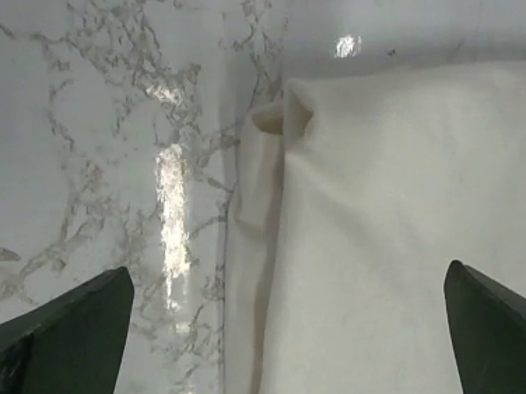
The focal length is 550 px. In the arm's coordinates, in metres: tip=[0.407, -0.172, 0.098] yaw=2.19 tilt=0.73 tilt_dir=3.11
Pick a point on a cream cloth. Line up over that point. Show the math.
Cream cloth: at (505, 168)
Spot straight below the gripper: (186, 199)
Gap right in the picture: about 0.149 m
Gap up in the picture: about 0.002 m
Picture right, in the arm's axes = (cos(yaw), sin(yaw)) = (cos(2.19), sin(2.19)) = (-0.580, 0.814)
Picture up, in the arm's axes = (-sin(yaw), cos(yaw)) = (-0.814, -0.580)
Move = gap right * picture right + gap up * picture up = 0.149 * (-0.580, 0.814) + 0.002 * (-0.814, -0.580) = (-0.088, 0.120) m
Target = tip + move = (0.407, -0.172) + (-0.088, 0.120) = (0.319, -0.052) m
Distance to move = sqrt((-0.088)^2 + 0.120^2) = 0.149 m
Already lined up (within 0.02 m)? 0.149 >= 0.02, so no
